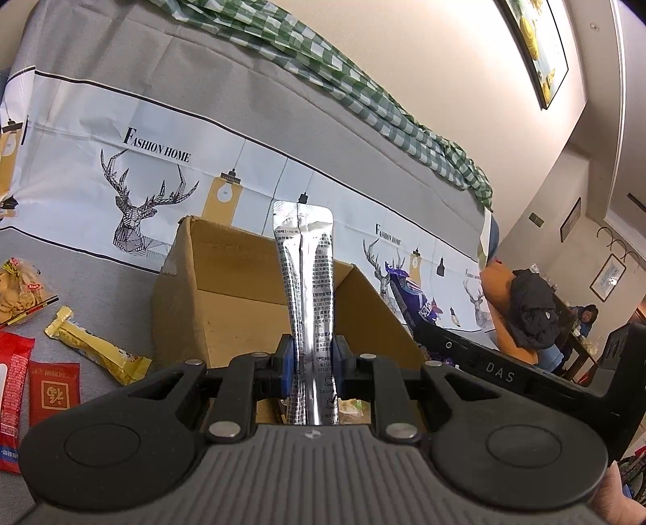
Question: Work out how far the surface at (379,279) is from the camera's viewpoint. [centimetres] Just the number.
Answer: 78.2

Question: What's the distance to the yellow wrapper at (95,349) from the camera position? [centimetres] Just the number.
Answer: 21.8

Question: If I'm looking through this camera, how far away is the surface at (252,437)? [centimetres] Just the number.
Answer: 5.8

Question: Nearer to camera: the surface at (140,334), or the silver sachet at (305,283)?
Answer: silver sachet at (305,283)

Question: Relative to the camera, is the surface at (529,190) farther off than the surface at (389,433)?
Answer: yes

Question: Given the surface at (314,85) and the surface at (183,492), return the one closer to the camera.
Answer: surface at (183,492)

